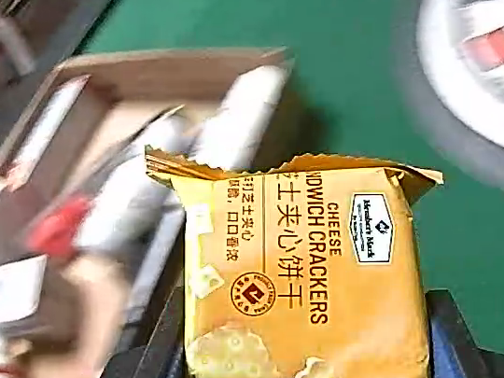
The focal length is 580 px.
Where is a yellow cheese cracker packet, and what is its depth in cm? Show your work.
Pixel: (307, 331)
Endpoints: (183, 338), (428, 327)
Size in the image = sqrt((428 - 183)**2 + (338 - 327)**2) = 245 px
Real size ~ 4.6 cm
Distance = focal length * real size / size in the image = 580 * 4.6 / 245 = 10.9 cm
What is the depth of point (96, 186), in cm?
30.1
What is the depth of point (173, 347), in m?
0.10
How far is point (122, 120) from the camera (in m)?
0.36
